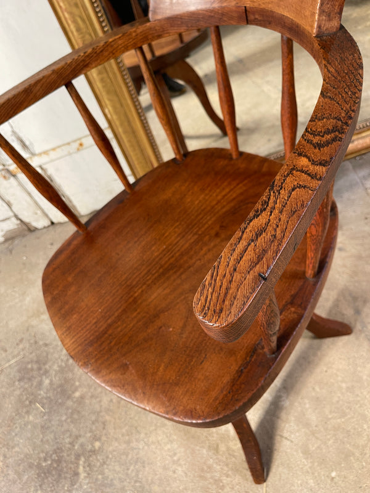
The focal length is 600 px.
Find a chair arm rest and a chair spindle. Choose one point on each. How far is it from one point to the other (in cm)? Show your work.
Chair arm rest: at (285, 200), depth ≈ 65.3 cm
Chair spindle: at (225, 91), depth ≈ 93.9 cm
Offset across the image ≈ 19.8 cm
Depth offset = 93.9 - 65.3 = 28.6 cm
Distance = √(offset across the image² + depth offset²) = √(19.8² + 28.6²) = 34.8 cm
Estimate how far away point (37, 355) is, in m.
1.35
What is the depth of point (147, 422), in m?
1.18
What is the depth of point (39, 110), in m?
1.28
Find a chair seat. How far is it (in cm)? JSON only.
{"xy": [166, 285], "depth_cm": 89.1}
